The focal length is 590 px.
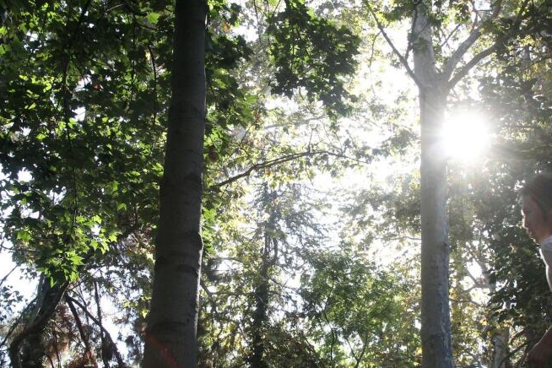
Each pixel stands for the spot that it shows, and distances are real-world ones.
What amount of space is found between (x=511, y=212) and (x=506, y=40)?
2475mm

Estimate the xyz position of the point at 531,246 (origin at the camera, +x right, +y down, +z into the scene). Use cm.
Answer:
(355, 87, 790)

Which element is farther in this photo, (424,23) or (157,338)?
(424,23)

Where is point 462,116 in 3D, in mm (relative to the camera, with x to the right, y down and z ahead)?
(2999, -1078, 9380)

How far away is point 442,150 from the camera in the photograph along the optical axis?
895 centimetres

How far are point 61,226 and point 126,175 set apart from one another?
117cm

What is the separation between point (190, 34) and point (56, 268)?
4254 mm

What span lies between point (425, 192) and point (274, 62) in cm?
300

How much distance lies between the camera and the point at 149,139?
7.89 metres

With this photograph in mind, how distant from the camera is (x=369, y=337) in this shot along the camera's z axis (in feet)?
52.5

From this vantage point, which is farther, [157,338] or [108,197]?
[108,197]

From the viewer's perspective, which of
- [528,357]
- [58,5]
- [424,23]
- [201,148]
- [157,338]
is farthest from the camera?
[424,23]

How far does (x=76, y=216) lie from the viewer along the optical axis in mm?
7836

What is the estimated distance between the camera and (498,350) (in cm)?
1670

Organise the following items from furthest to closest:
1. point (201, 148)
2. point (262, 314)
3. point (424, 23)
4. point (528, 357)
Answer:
point (262, 314) > point (424, 23) > point (201, 148) > point (528, 357)

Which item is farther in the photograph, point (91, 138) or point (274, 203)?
point (274, 203)

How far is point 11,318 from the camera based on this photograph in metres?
13.3

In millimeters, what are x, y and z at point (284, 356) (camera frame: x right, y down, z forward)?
(201, 4300, 14328)

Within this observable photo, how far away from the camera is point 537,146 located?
26.1 feet

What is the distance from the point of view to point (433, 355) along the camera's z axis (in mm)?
7302

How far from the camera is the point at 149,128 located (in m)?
7.51

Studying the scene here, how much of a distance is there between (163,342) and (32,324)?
8.99 meters

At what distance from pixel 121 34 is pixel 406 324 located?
12.3m
